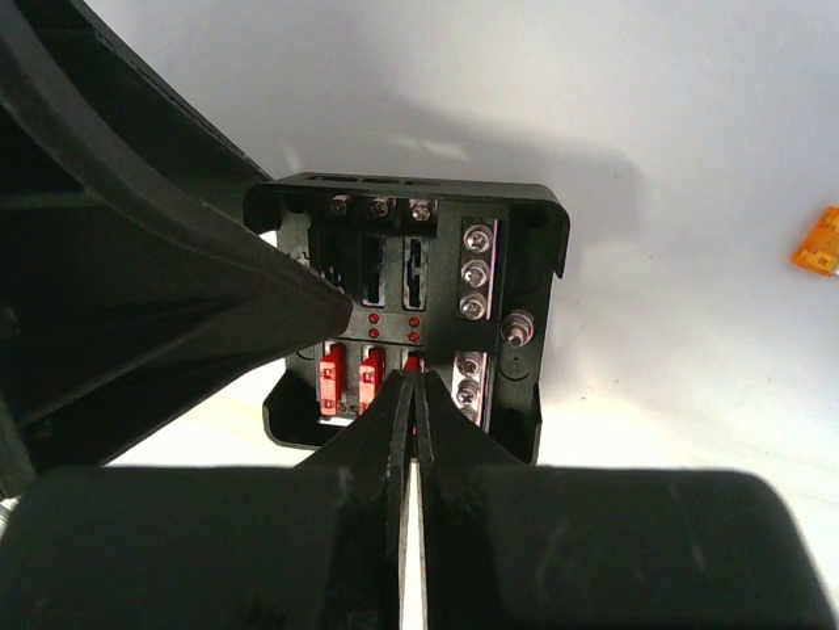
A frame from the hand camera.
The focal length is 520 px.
Q1. Teleop check — nudging the hand 2 centimetres forward, would it still be short of the small red fuse at pixel (333, 373)?
A1. nope

Q2. Distance from the jaw tips to the tiny orange plastic fuse at pixel (817, 255) along the approach axis (centimeters)?
A2. 3.4 centimetres

Q3. How much left-right adjustment before the fingers are lined up with the tiny orange plastic fuse at pixel (817, 255) (centimeters)?
A3. right by 12.7 centimetres

Q4. Measure the sideways offset of the small red fuse at pixel (333, 373) from the jaws. In centimeters, please.
A4. left by 2.3 centimetres

